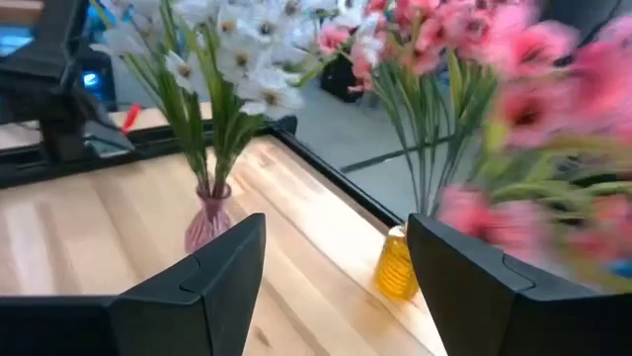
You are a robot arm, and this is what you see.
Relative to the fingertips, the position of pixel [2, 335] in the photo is lower.
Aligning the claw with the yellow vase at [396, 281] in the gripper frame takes 9 cm right and 21 cm down.
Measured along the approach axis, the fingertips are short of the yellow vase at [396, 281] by 24 cm.
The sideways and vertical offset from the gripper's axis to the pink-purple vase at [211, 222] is 13 cm left and 12 cm down.
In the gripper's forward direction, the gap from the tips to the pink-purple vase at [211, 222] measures 23 cm.
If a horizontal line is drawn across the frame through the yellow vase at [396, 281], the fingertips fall above it.
